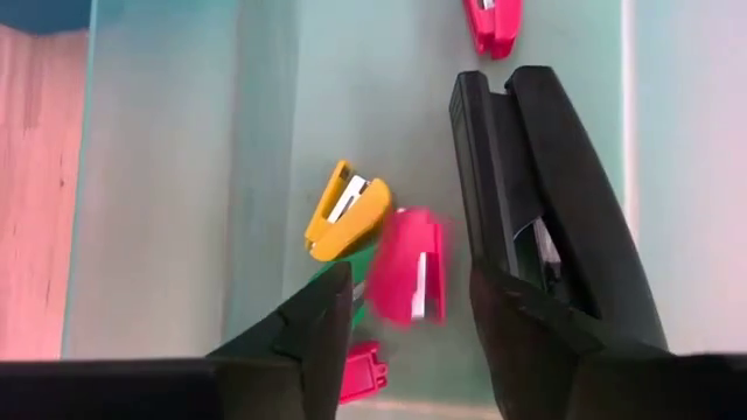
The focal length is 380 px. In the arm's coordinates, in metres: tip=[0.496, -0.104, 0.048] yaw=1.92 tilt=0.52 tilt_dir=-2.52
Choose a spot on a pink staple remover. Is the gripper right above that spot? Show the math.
Pink staple remover: at (411, 280)
Spot straight below the gripper: (418, 273)
Error right in the picture ≈ -0.002 m
Error up in the picture ≈ -0.002 m
Picture right, in the arm's axes = (cos(yaw), sin(yaw)) = (cos(1.92), sin(1.92)) = (-0.342, 0.940)
Picture up, in the arm's axes = (-sin(yaw), cos(yaw)) = (-0.940, -0.342)
Move = error right × picture right + error up × picture up = -0.002 × (-0.342, 0.940) + (-0.002) × (-0.940, -0.342) = (0.003, -0.001) m
New position = tip + move = (0.496, -0.104) + (0.003, -0.001) = (0.499, -0.105) m
Length of the move = √(0.003² + (-0.001)²) = 0.003 m
Lined up (within 0.02 m)? 0.003 < 0.02, so yes
